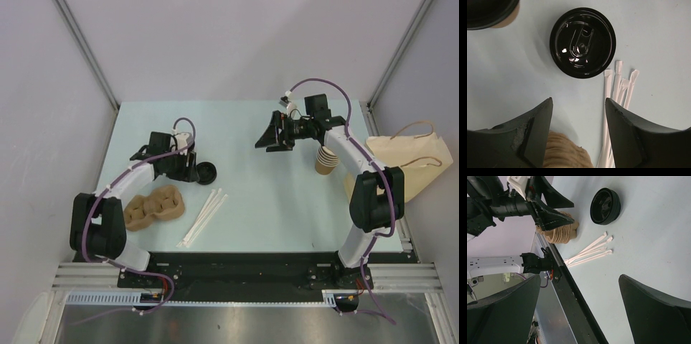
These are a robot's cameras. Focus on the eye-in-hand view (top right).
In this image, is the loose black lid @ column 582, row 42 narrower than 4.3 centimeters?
No
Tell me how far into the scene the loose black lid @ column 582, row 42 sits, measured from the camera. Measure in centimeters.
19.2
